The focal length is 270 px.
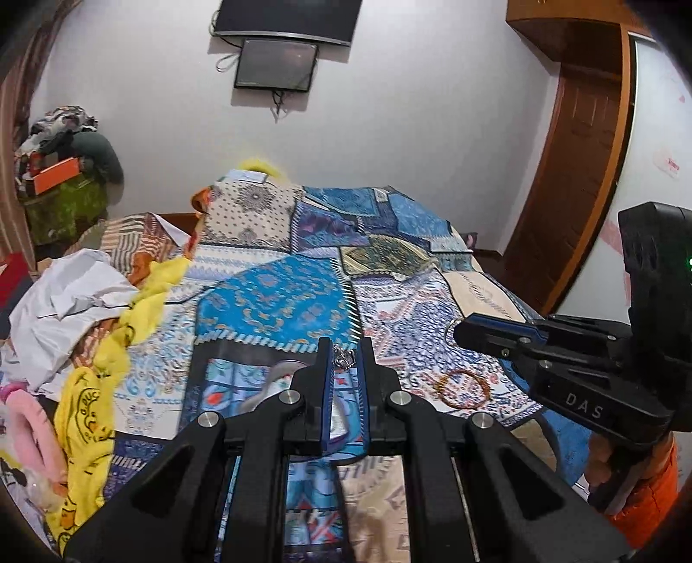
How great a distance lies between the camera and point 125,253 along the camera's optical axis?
67.8 centimetres

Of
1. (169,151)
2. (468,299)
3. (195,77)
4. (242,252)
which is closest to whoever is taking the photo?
(468,299)

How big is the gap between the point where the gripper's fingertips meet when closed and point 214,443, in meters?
0.08

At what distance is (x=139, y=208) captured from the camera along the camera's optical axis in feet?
4.07

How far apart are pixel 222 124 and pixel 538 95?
2368 millimetres

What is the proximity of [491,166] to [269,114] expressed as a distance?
160.7 centimetres

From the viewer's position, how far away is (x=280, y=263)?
0.47 m

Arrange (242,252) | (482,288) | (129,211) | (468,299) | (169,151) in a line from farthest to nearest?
(129,211) > (169,151) > (242,252) > (482,288) > (468,299)

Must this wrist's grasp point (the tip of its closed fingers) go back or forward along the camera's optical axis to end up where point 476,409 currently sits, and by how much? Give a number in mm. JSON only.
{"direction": "forward", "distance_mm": 96}

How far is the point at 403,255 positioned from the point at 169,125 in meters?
1.43

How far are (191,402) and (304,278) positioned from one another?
272mm

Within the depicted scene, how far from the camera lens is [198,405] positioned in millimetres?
217

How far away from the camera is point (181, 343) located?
0.28 m

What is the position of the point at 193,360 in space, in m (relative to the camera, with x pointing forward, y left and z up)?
(0.266, 0.180, -0.096)

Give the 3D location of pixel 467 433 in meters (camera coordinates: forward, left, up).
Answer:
(0.063, -0.036, -0.045)

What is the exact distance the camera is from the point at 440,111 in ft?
4.52

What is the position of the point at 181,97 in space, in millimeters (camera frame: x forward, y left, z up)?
(974, 894, 980)

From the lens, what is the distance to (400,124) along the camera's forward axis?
1392 mm

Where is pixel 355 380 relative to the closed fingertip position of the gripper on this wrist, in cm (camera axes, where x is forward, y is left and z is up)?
(16.1, -1.0, -8.2)

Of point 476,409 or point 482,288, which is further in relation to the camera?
point 482,288

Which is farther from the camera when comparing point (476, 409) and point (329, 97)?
point (329, 97)

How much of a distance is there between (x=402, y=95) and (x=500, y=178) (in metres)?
1.07

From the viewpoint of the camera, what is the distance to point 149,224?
2.530ft

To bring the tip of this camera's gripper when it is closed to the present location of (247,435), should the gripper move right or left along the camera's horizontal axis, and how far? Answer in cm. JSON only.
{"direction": "left", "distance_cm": 2.8}

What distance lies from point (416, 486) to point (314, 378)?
54 millimetres

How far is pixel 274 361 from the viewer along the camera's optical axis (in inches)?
11.40

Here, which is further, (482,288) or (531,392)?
(482,288)
